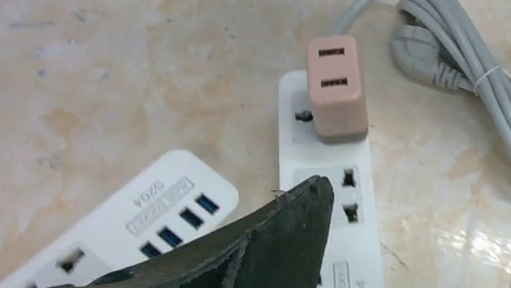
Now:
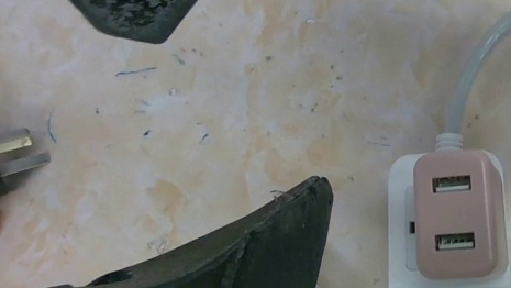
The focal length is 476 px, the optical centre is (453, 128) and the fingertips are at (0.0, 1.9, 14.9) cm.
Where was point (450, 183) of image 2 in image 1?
[330, 53]
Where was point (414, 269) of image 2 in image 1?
[299, 143]
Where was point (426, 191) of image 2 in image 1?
[314, 57]
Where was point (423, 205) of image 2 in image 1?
[312, 66]
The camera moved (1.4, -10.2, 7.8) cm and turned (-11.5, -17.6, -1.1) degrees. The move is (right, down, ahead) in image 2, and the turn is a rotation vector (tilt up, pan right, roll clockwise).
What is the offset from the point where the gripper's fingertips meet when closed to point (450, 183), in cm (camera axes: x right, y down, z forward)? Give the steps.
Same point in image 1: (330, 53)
Lens distortion: small
Corrected for the turn = (330, 53) rotated by (11.5, 17.6, 1.1) degrees = (479, -47)
Parallax in y = -47 - 183 = -230 px
Pixels from centre = -47 - 128 = -175 px
Depth = (focal length · move down - pixels from centre · move ahead) / parallax = (476 · (-10.2) - (-175) · 7.8) / (-230) = (-4855.2 - (-1365)) / (-230) = -3490.2 / (-230) = 15.2 cm
Right of the camera = (x - centre x) · depth / focal length = (450 - 453) · 15.2 / 476 = -0.1 cm
Down from the camera = (y - centre y) · depth / focal length = (183 - 128) · 15.2 / 476 = 1.8 cm
From the fingertips = (right, down, depth) - fingertips = (-0.1, 1.8, 15.2) - (0.0, 1.9, 14.9) = (-0.1, -0.1, 0.3) cm
Would the fingertips close on that exact spot? yes
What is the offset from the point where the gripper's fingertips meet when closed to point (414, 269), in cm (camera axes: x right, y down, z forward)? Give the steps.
Same point in image 1: (299, 143)
Lens distortion: small
Corrected for the turn = (299, 143) rotated by (11.5, 17.6, 1.1) degrees = (450, 46)
Parallax in y = 46 - 269 = -223 px
Pixels from centre = 46 - 128 = -82 px
Depth = (focal length · move down - pixels from centre · move ahead) / parallax = (476 · (-10.2) - (-82) · 7.8) / (-223) = (-4855.2 - (-639.6)) / (-223) = -4215.6 / (-223) = 18.9 cm
Right of the camera = (x - centre x) · depth / focal length = (414 - 453) · 18.9 / 476 = -1.5 cm
Down from the camera = (y - centre y) · depth / focal length = (269 - 128) · 18.9 / 476 = 5.6 cm
From the fingertips = (right, down, depth) - fingertips = (-1.5, 5.6, 18.9) - (0.0, 1.9, 14.9) = (-1.5, 3.7, 4.0) cm
Would the fingertips close on that exact spot? no
